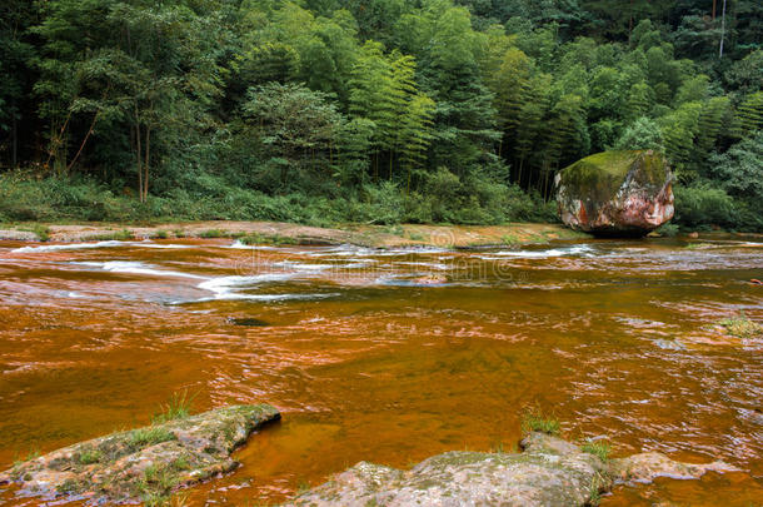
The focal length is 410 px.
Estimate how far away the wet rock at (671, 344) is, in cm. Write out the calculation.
Edge pixels: (653, 343), (685, 345)
Real span ~ 37.7 cm
Apparent span = sqrt((685 - 653)**2 + (345 - 343)**2) = 32 px
Distance from the camera = focal length * real span / apparent span = 410 * 37.7 / 32 = 483.0 cm
